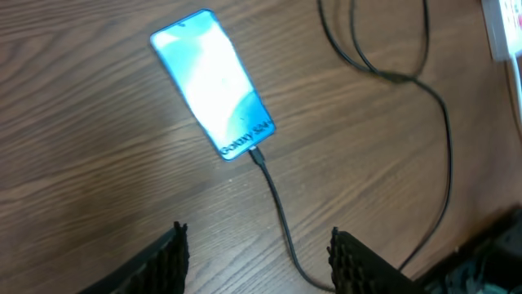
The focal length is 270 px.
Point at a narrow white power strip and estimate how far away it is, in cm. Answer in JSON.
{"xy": [506, 42], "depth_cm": 42.9}
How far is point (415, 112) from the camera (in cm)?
40.6
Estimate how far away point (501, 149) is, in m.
0.481
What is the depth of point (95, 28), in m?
0.260
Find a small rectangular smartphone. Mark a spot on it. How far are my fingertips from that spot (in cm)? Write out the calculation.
Where the fingertips would meet: at (259, 241), depth ~ 9.5 cm
Small rectangular smartphone: at (192, 46), depth ~ 28.3 cm
Forward = object depth - fingertip depth = 28.3 - 9.5 = 18.8 cm
Right of the fingertips ~ -7.3 cm
Down from the fingertips ~ -14.2 cm
Distance = sqrt(forward**2 + right**2 + down**2) = sqrt(18.8**2 + (-7.3)**2 + (-14.2)**2) = 24.7 cm
